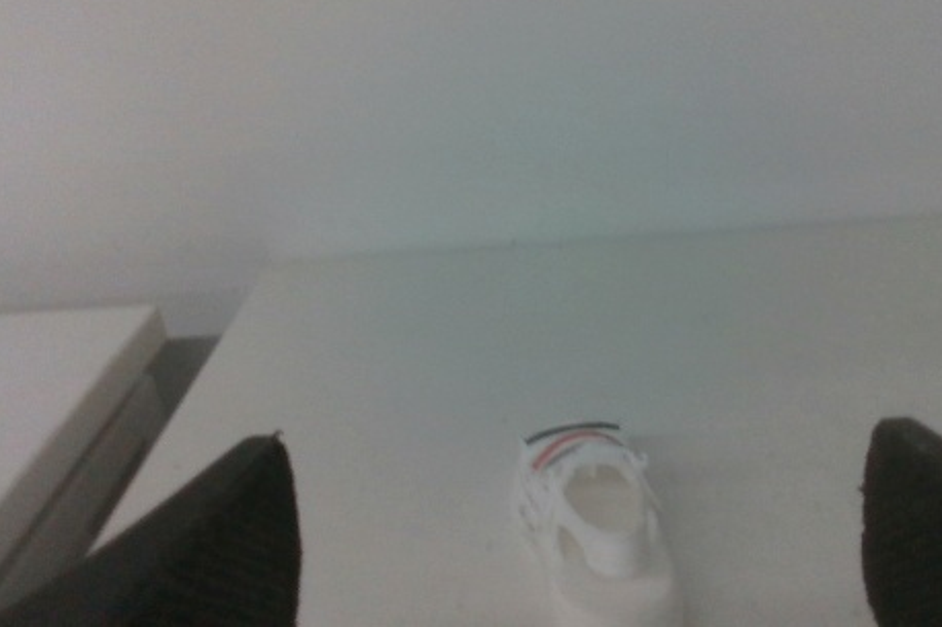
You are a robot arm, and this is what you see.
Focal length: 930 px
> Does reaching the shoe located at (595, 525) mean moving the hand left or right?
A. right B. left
A.
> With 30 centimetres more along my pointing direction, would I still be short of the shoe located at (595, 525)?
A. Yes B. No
B.
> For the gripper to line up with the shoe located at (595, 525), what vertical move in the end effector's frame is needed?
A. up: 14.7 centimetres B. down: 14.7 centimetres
B.
